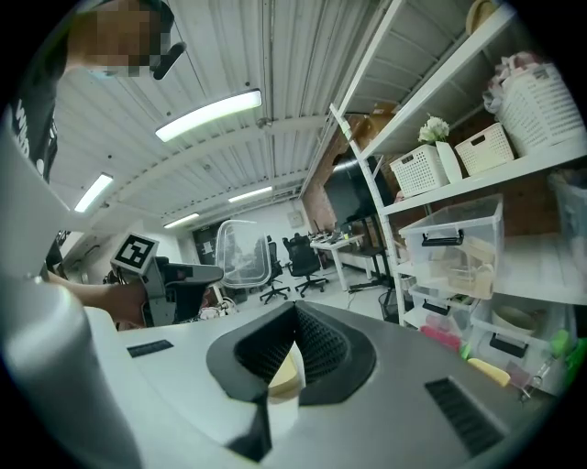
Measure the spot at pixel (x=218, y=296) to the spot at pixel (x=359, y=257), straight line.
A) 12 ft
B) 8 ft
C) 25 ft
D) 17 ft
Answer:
B)
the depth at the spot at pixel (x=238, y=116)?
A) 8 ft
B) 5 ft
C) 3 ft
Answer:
B)
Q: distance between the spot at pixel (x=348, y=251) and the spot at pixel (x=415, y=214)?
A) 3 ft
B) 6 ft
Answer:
B)
